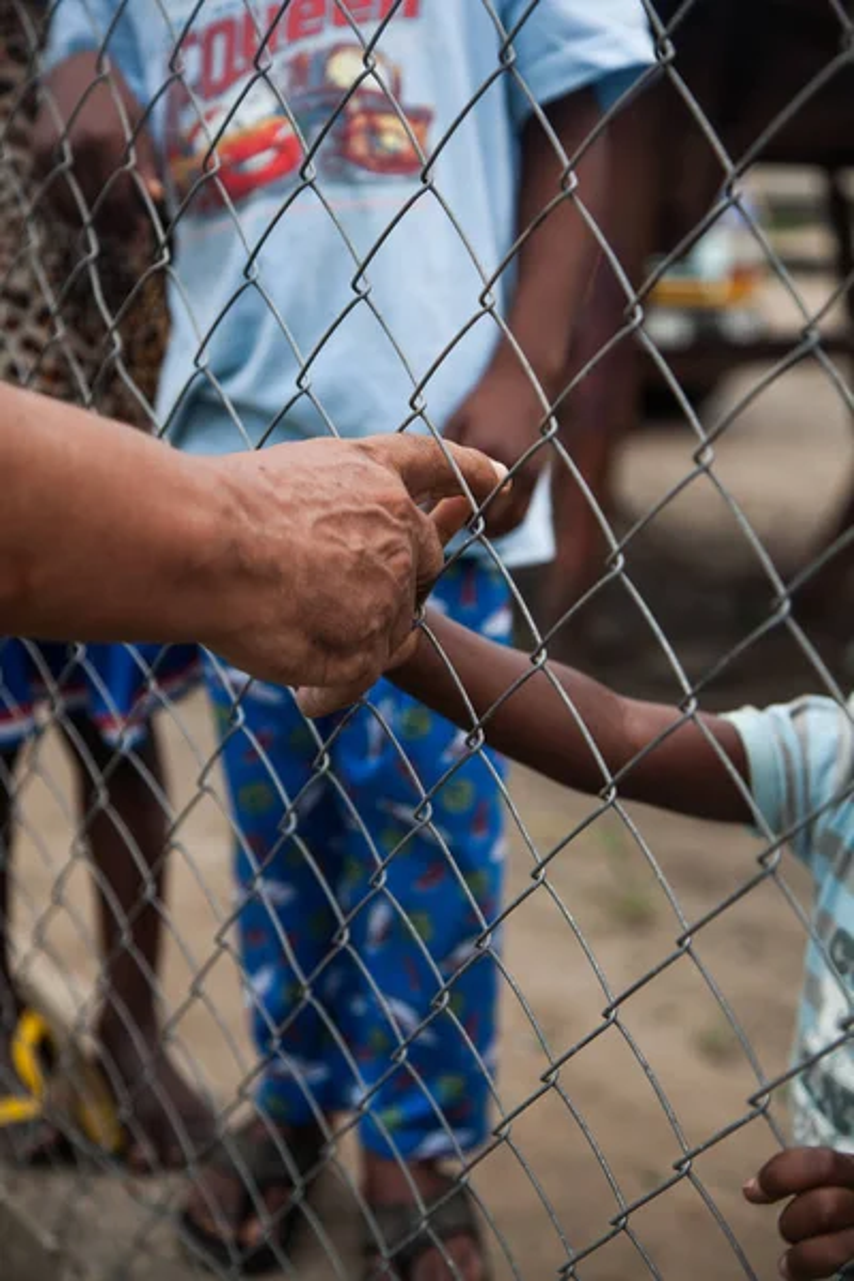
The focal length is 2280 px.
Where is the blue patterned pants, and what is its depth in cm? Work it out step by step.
Location: (372, 899)
Edge pixels: (381, 1151), (449, 571)
Span in pixels = sqrt((449 - 381)**2 + (1151 - 571)**2) = 584 px
Physical span ~ 46.9 cm
Distance = focal length * physical span / span in pixels = 2280 * 46.9 / 584 = 183.1 cm
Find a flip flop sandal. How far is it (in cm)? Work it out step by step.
Location: (263, 1181)
Edge pixels: (216, 1271), (299, 1128)
Span in pixels = sqrt((299 - 216)**2 + (1271 - 1128)**2) = 165 px
Physical span ~ 14.3 cm
Distance = focal length * physical span / span in pixels = 2280 * 14.3 / 165 = 197.6 cm
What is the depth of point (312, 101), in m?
1.70
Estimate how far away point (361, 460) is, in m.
1.38
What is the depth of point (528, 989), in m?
2.53
